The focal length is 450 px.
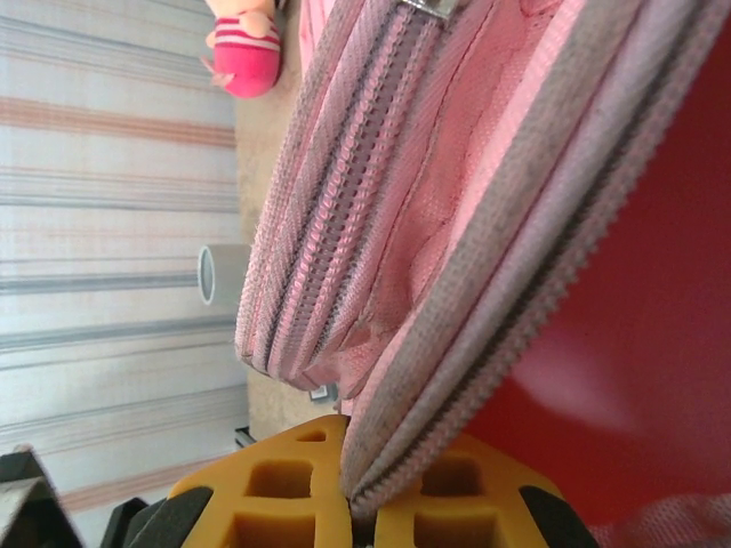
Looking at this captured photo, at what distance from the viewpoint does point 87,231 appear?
614 millimetres

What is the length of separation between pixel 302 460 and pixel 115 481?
0.717 metres

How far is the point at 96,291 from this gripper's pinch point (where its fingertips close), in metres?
0.645

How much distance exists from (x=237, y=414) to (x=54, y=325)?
29.7 cm

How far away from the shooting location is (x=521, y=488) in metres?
0.062

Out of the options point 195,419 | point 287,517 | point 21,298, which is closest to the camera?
point 287,517

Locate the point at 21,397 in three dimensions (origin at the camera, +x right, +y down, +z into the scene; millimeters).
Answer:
(-441, 163, 575)

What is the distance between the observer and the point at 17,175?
0.572 metres

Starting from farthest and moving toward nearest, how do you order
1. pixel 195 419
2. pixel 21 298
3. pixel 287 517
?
pixel 195 419 > pixel 21 298 > pixel 287 517

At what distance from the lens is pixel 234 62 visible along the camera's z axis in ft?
1.577

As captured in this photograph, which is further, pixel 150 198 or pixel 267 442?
pixel 150 198

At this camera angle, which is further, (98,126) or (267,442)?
(98,126)

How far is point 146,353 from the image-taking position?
2.159 ft

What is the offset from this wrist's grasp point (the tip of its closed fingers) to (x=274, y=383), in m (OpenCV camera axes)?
(-0.115, 0.111, 0.487)

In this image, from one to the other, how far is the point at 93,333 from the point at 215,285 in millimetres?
233

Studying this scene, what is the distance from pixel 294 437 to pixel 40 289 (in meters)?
0.653

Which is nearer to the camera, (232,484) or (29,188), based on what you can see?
(232,484)

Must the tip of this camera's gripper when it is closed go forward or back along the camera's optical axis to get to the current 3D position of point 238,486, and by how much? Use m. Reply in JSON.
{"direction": "back", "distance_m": 0.031}

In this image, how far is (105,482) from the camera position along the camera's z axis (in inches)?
24.89

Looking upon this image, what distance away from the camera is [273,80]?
1.690ft

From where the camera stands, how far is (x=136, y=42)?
2.116ft

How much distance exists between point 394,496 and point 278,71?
0.534 meters

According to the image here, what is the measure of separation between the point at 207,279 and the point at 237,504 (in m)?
0.537

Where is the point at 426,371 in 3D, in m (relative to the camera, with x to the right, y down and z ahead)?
(0.008, 0.013, 0.058)

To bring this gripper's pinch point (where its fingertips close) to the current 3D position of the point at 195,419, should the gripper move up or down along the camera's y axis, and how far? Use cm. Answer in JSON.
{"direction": "down", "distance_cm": 19.8}

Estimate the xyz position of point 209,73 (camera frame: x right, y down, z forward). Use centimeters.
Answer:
(-24.1, -31.0, 70.2)

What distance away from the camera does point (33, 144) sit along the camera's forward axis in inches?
22.86
